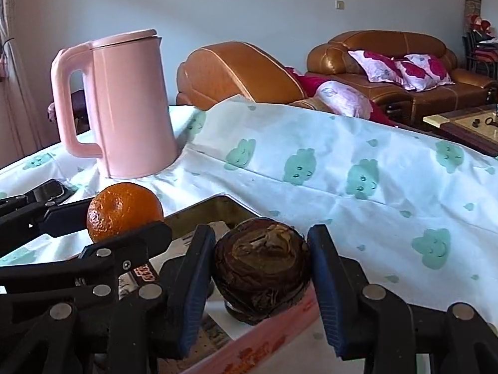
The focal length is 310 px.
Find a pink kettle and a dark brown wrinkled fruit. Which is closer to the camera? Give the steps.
Pink kettle: at (120, 68), depth ≈ 38.2 cm
Dark brown wrinkled fruit: at (261, 259), depth ≈ 10.1 cm
Comparison: 10.1 < 38.2
Closer: dark brown wrinkled fruit
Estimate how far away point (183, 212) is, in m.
0.287
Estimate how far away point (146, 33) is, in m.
0.393
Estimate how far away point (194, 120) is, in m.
0.533
